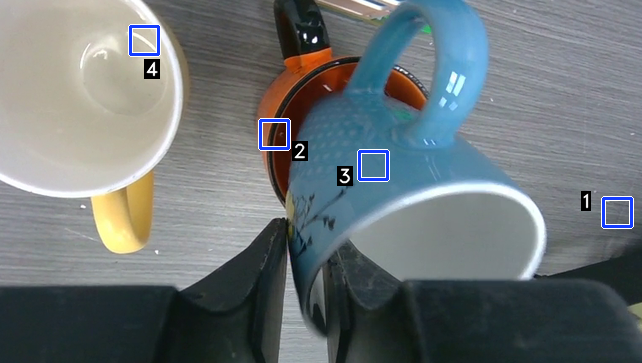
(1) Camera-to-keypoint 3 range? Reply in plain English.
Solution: 0.107 meters, roughly.
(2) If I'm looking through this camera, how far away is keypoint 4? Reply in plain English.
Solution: The camera is 0.201 meters from keypoint 4.
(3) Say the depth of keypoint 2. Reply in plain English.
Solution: The camera is 0.161 meters from keypoint 2.
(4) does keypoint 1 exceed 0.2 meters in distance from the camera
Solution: Yes.
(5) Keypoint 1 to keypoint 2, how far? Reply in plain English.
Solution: roughly 0.367 meters
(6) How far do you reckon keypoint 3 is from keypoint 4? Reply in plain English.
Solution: I get 0.166 meters.
